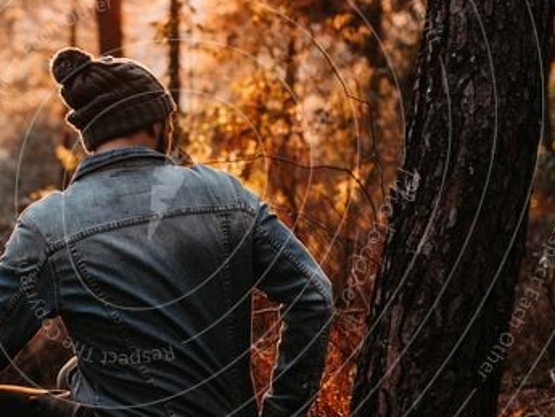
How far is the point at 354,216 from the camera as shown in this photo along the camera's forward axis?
4608 mm

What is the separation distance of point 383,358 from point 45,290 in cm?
144

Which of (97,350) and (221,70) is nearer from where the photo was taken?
(97,350)

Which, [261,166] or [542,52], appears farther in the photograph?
[261,166]

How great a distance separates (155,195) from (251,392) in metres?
0.86

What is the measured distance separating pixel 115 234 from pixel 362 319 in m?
1.60

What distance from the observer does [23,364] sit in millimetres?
4603

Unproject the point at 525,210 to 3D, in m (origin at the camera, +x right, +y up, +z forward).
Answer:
(0.95, -0.01, 3.29)

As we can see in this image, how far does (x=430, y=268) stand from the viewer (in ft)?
10.7

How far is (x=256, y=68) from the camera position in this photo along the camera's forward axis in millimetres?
5274

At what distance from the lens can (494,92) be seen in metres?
3.18

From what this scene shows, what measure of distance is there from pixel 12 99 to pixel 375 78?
46.5 ft

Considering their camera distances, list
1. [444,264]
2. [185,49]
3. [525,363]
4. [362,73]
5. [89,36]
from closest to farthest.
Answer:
[444,264] < [525,363] < [185,49] < [362,73] < [89,36]

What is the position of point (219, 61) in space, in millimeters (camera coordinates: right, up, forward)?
(-392, 964, 5312)

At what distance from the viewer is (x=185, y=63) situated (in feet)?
21.8

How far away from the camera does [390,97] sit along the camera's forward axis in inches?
283

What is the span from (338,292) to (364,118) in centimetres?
185

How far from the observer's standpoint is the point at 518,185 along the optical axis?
10.7 ft

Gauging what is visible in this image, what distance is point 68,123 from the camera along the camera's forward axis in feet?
9.40

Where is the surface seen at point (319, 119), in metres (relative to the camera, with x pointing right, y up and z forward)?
(0.26, 0.57, 5.27)

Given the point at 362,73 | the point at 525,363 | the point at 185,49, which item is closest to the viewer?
the point at 525,363

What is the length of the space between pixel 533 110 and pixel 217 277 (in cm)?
138

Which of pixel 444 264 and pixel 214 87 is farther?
pixel 214 87
